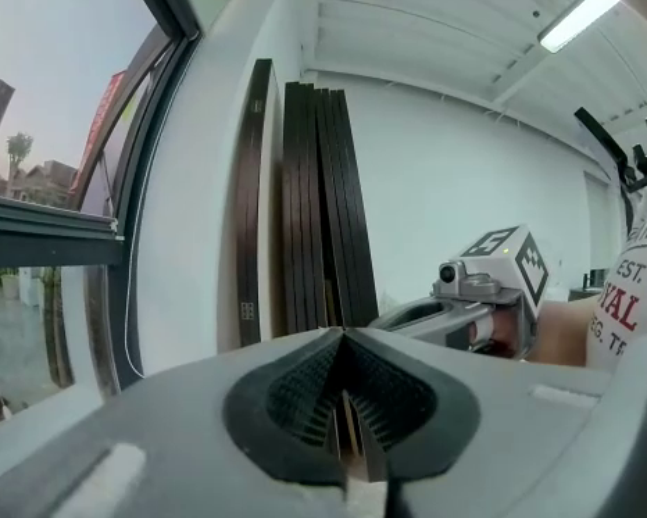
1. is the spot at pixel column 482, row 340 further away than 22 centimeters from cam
no
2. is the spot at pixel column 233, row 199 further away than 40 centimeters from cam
yes
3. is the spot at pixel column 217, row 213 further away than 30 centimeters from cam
yes
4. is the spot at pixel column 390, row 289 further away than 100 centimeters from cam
yes
